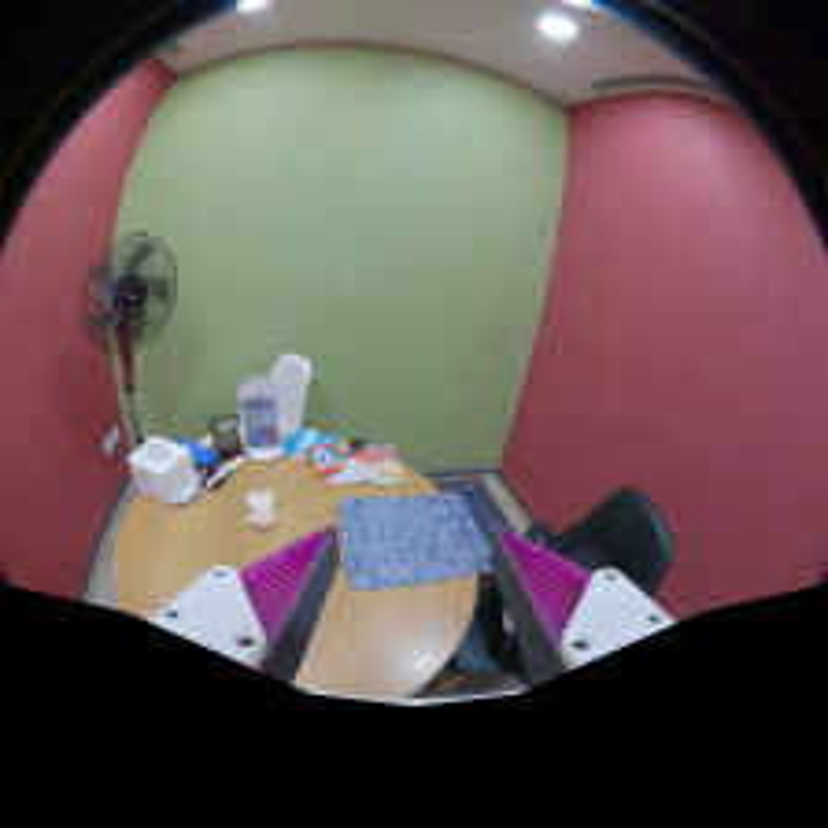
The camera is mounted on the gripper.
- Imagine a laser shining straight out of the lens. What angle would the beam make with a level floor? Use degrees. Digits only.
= 24
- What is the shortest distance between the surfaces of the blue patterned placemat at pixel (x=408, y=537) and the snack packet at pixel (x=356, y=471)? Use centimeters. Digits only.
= 8
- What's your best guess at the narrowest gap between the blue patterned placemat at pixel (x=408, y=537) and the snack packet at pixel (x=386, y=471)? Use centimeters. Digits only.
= 7
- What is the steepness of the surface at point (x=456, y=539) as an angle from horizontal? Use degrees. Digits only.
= 1
